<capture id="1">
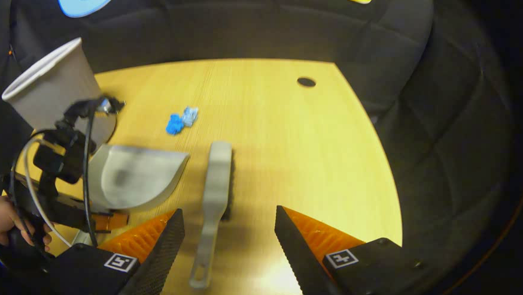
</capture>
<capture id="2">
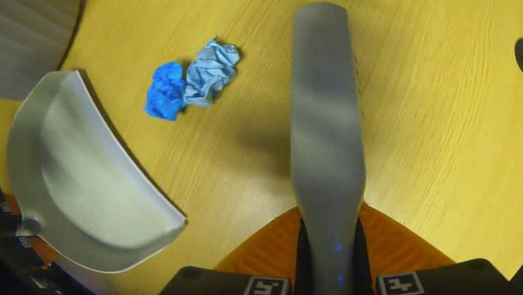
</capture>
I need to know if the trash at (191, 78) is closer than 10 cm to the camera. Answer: No
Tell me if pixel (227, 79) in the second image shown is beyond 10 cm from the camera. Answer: Yes
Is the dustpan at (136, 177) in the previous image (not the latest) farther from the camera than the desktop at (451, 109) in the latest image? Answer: Yes
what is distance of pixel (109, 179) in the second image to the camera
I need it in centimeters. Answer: 24.3 cm
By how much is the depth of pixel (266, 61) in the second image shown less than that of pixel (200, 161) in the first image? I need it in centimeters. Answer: 11.5 cm
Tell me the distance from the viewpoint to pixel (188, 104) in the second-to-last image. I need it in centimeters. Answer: 39.5 cm
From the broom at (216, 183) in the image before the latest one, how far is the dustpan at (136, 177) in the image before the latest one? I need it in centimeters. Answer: 14.9 cm
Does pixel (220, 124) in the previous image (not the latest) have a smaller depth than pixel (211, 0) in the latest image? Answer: No
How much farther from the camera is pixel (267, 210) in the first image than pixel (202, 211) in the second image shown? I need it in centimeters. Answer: 5.2 cm
